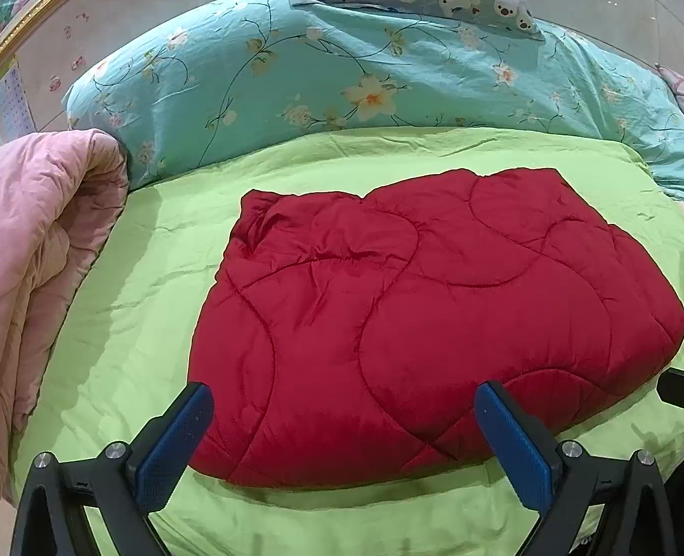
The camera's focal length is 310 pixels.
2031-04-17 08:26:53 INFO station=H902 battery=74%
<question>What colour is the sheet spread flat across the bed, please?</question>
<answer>The sheet is light green.</answer>
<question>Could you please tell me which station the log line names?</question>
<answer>H902</answer>
<question>Where along the depth axis is the red quilted garment at (424, 326), counting from the camera?</question>
<answer>20.0 cm.</answer>
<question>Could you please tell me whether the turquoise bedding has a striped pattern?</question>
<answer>No, it has a floral pattern.</answer>
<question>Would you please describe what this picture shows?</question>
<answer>Two black gripper arms with blue pads reach toward a folded, quilted item lying on a bed, with other bedding around it.</answer>
